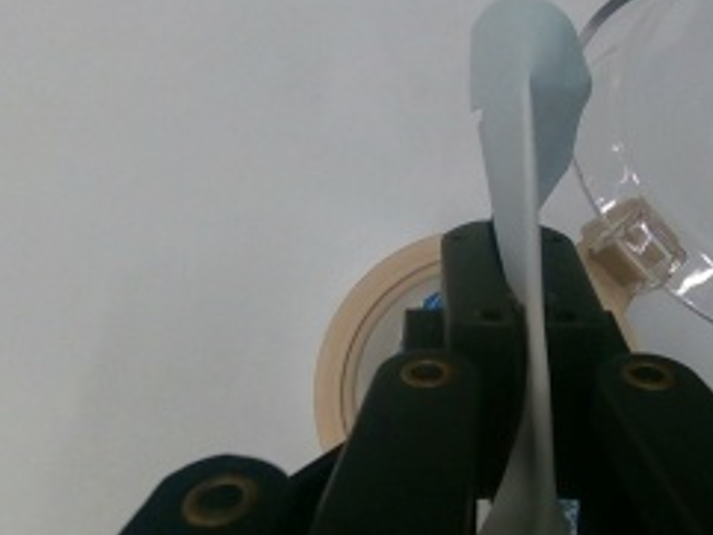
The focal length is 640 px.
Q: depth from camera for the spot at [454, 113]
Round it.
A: 26 centimeters
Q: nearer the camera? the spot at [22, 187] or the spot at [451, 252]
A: the spot at [451, 252]
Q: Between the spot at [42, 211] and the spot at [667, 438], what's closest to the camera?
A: the spot at [667, 438]
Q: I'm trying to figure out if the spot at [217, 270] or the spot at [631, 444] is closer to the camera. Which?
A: the spot at [631, 444]
